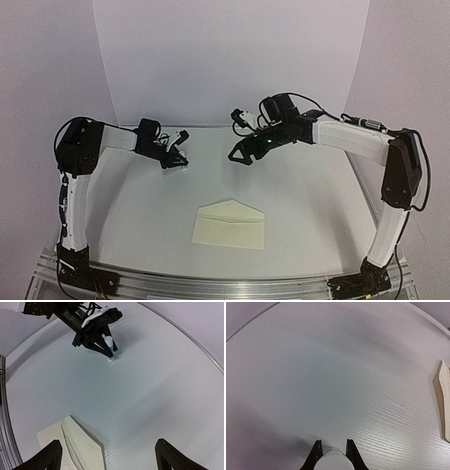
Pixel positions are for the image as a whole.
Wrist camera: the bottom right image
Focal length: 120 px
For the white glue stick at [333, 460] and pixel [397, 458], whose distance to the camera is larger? Pixel [397, 458].
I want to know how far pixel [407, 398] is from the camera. Roughly 16.4 cm.
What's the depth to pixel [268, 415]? Roughly 13.0 cm.
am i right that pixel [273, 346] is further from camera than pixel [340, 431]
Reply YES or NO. YES.
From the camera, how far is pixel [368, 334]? Roughly 22.3 cm.
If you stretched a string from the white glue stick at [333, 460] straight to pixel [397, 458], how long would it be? Roughly 11.7 cm.
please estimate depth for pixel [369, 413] Roughly 14.7 cm.
